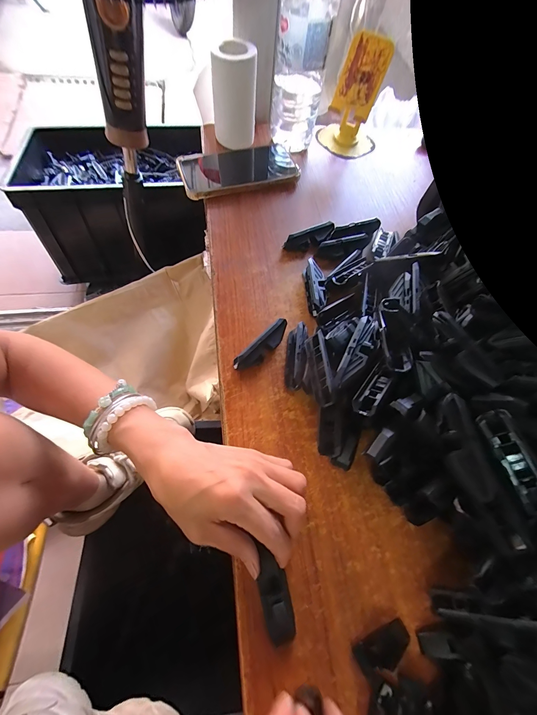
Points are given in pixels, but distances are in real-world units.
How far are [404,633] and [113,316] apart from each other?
0.912 meters

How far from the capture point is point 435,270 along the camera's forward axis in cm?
30.2

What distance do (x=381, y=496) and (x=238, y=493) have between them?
0.468 feet

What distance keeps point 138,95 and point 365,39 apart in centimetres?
34.9

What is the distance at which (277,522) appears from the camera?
0.208m

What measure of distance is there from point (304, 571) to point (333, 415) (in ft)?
0.414

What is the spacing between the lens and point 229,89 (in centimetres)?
41.2

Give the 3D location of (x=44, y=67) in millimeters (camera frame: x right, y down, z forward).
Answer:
(-1263, -1632, 1652)

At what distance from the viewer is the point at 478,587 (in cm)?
20.3

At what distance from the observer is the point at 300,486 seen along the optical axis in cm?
22.5

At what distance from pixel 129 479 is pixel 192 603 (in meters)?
0.322

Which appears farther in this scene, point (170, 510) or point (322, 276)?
point (322, 276)

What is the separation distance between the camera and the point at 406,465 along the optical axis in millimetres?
232

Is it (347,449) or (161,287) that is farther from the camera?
(161,287)

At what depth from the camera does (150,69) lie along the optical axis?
1588mm

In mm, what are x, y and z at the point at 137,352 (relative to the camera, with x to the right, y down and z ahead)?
(-393, -16, 879)

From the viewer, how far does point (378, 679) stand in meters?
0.205

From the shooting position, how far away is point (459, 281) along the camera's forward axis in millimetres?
290

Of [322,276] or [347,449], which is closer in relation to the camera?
[347,449]

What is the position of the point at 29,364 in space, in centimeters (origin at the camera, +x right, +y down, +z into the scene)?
(-21.0, 0.6, 25.7)

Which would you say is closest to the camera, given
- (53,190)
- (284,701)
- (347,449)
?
(284,701)

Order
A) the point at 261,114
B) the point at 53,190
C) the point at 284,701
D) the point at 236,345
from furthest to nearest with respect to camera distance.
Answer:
the point at 53,190, the point at 261,114, the point at 236,345, the point at 284,701

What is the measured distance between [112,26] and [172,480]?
0.588m
